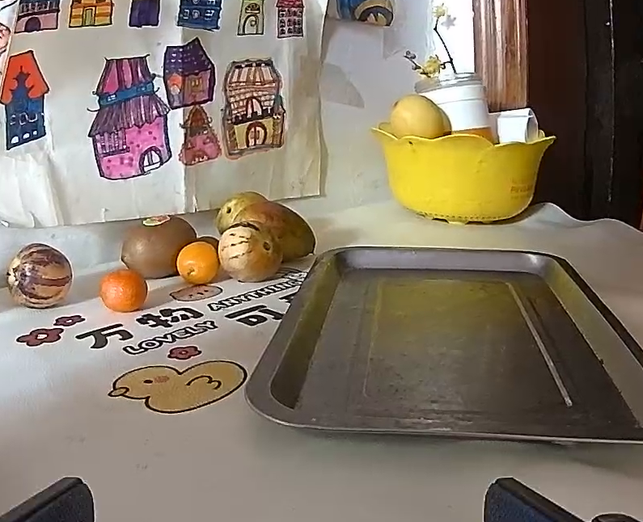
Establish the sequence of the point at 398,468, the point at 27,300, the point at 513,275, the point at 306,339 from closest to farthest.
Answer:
the point at 398,468 → the point at 306,339 → the point at 27,300 → the point at 513,275

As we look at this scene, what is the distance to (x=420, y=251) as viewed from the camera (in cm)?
50.8

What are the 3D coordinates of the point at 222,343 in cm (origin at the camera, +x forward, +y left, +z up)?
(35.5, 5.9, -4.8)

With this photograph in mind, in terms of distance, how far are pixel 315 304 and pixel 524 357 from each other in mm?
136

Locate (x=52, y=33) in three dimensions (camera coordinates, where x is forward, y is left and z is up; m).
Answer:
(0.450, 0.220, 0.199)

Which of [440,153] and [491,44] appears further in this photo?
[491,44]

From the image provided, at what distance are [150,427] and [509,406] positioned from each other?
16.9 cm

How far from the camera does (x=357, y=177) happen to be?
2.428 feet

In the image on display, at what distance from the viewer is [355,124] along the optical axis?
28.55 inches

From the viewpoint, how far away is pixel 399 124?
2.031 ft

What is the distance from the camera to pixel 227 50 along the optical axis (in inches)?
22.82

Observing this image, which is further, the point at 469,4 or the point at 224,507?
the point at 469,4

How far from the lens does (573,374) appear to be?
305 millimetres

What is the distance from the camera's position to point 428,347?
0.34 meters

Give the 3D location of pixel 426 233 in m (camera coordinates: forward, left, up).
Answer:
(0.626, -0.109, 0.030)

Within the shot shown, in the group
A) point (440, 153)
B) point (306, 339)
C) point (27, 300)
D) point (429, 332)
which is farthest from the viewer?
point (440, 153)

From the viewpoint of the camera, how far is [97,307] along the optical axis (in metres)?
0.42

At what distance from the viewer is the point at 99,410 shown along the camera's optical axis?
274mm

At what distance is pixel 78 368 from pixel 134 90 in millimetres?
296

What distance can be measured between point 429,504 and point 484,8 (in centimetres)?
69.6

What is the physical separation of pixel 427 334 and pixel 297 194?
345mm

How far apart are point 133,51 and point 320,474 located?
0.43m

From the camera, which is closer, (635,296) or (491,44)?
(635,296)
